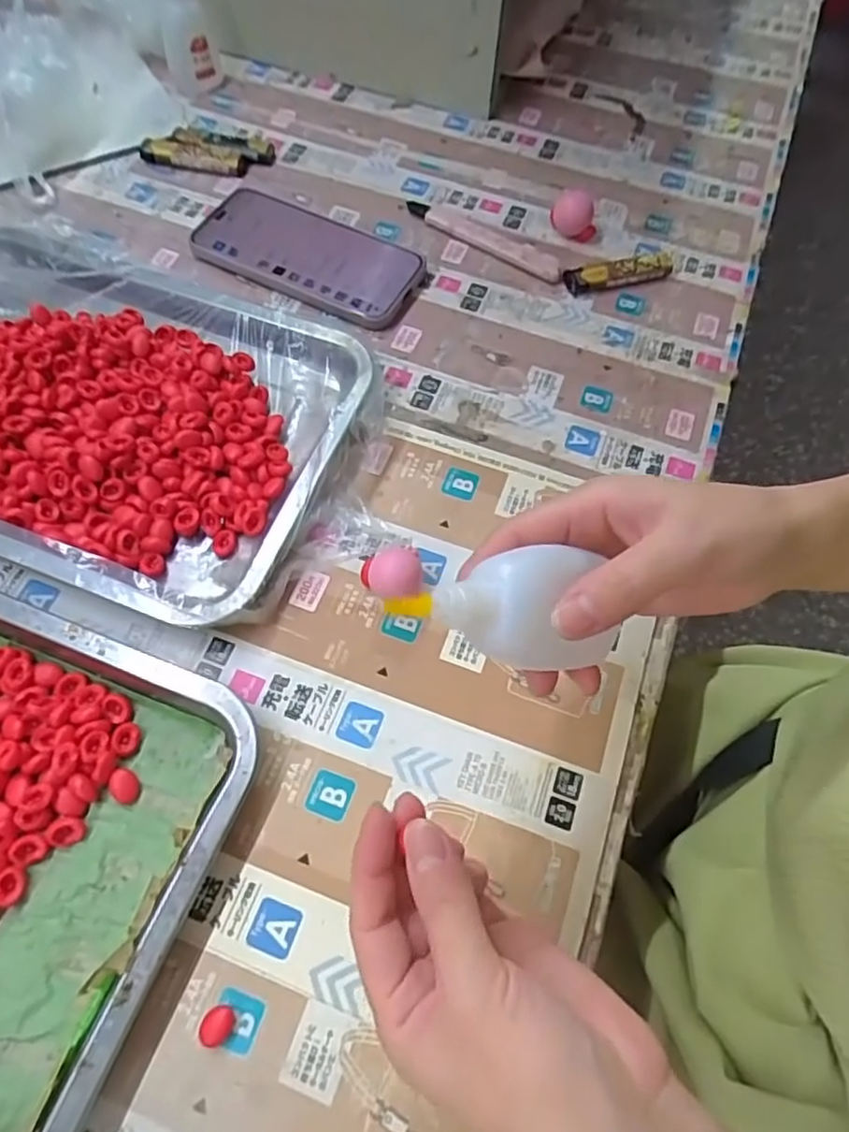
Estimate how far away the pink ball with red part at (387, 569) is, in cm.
35.2
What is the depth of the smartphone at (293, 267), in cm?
46.8
